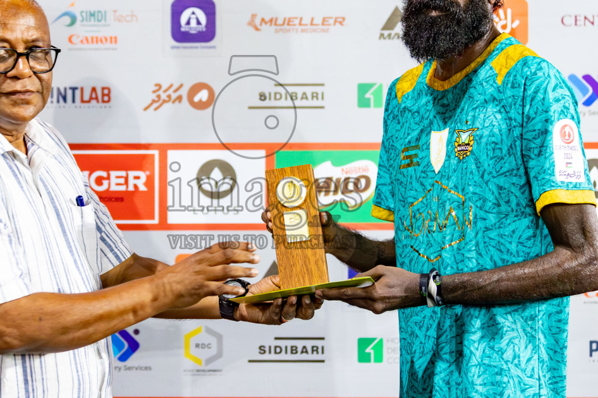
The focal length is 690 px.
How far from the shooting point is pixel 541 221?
1668 mm

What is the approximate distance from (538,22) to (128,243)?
1.83m

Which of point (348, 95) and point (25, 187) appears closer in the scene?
point (25, 187)

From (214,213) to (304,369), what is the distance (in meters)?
0.72

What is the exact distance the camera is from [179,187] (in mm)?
2733

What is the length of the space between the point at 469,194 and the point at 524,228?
0.15m

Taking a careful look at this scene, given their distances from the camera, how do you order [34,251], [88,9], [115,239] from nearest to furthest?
[34,251] → [115,239] → [88,9]

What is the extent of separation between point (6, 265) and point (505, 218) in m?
1.11

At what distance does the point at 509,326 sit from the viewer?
5.36 ft

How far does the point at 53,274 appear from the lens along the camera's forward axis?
1.54 metres

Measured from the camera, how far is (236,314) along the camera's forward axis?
72.4 inches

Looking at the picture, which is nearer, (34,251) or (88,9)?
(34,251)

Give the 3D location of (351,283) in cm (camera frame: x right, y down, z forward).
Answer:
(12, 19, 159)

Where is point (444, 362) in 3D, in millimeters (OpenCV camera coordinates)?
(344, 385, 1687)

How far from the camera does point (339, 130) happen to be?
2.73 metres

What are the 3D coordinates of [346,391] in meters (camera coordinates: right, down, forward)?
(0.19, 0.76, 2.82)

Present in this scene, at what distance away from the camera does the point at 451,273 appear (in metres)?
1.67

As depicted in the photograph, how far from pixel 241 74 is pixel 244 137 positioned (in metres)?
0.25

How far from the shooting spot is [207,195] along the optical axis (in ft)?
8.97

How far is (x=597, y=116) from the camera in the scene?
2.74 m

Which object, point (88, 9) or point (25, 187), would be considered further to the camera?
point (88, 9)

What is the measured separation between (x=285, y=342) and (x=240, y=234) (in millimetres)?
467

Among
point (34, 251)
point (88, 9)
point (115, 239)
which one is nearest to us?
point (34, 251)
